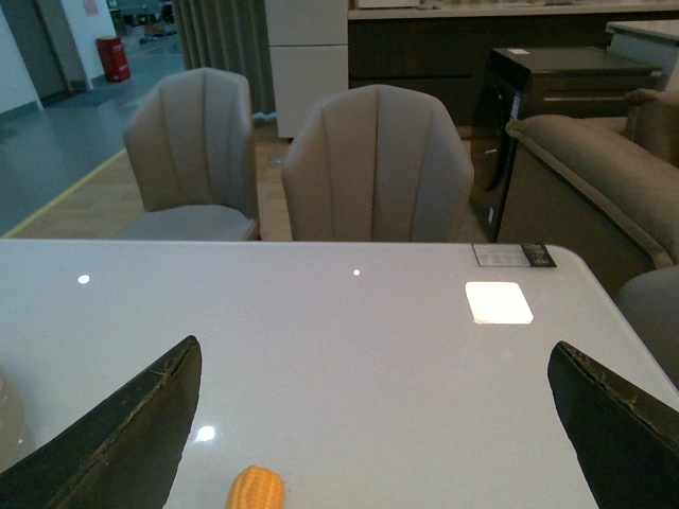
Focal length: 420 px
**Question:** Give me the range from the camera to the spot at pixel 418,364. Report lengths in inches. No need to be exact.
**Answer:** about 22 inches

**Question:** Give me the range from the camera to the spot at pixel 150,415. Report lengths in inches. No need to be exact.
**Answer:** about 3 inches

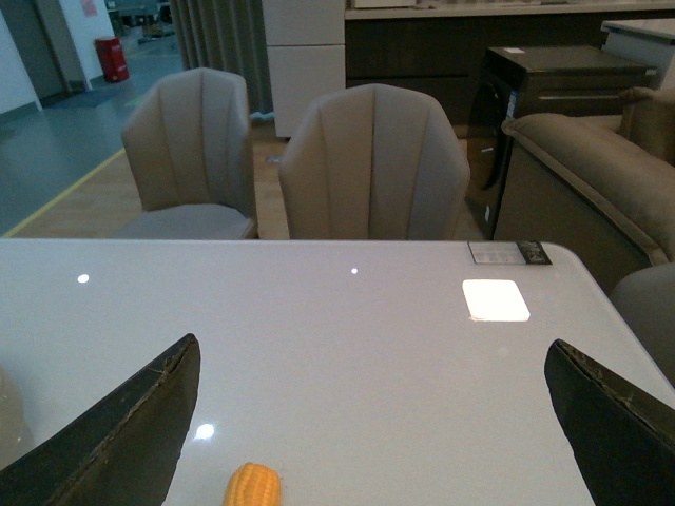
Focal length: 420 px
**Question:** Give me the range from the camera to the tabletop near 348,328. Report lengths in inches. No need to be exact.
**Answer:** about 25 inches

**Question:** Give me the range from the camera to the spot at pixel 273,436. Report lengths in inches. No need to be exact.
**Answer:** about 19 inches

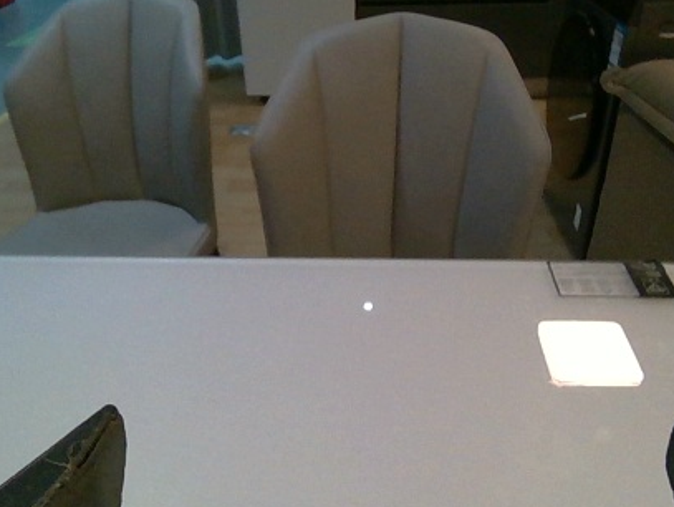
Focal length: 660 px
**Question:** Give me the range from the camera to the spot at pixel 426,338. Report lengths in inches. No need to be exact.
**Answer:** about 27 inches

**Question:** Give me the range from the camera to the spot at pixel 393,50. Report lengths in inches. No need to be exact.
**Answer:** about 40 inches

